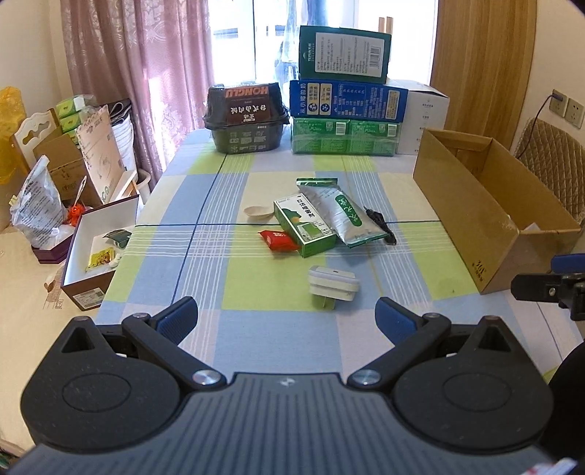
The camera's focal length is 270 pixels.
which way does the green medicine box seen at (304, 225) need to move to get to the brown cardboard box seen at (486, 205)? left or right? Right
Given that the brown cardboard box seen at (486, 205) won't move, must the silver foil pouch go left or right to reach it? Right
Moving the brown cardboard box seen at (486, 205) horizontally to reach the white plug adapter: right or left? Left
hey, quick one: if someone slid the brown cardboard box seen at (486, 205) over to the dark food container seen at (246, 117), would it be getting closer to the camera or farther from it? Farther
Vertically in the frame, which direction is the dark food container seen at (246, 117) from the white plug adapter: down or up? Up
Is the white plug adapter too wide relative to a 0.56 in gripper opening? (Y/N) Y
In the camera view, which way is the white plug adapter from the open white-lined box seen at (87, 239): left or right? Right
